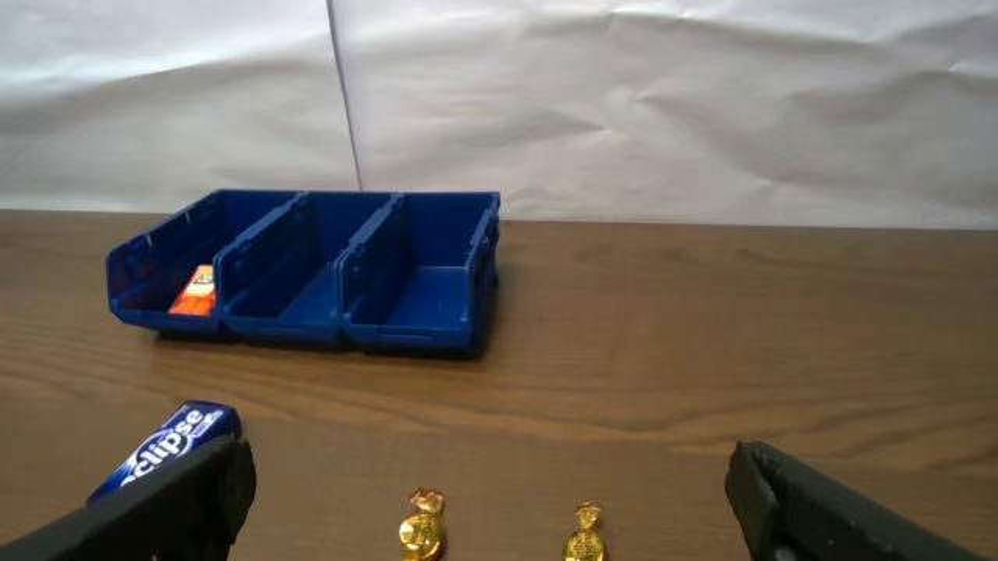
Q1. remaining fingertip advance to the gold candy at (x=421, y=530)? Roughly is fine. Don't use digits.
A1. Ten centimetres

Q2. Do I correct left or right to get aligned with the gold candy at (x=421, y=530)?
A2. Left

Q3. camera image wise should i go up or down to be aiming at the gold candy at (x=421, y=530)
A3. Down

